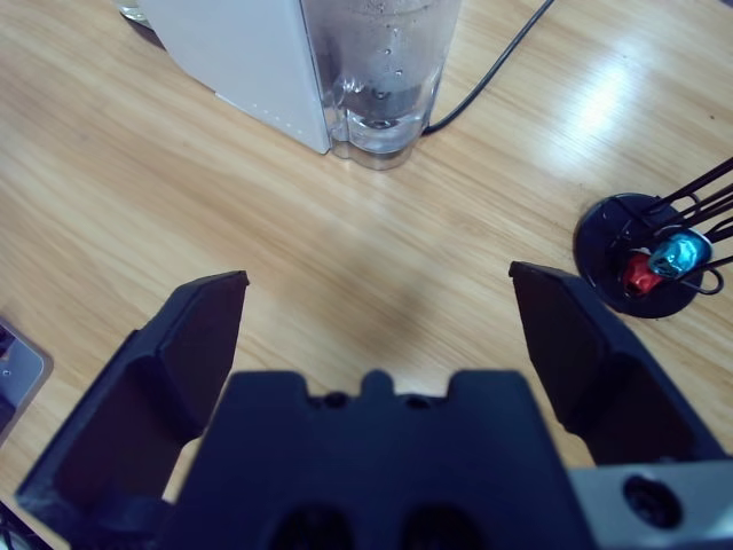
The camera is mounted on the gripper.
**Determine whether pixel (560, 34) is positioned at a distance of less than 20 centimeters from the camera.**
no

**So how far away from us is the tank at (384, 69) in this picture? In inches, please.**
7.9 inches, roughly.

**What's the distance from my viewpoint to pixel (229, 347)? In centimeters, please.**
It's roughly 10.8 centimeters from the lens.

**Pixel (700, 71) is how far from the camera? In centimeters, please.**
It's roughly 33.9 centimeters from the lens.

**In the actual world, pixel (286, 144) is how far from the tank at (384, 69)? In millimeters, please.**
They're about 144 millimeters apart.

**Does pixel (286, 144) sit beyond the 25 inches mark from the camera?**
no

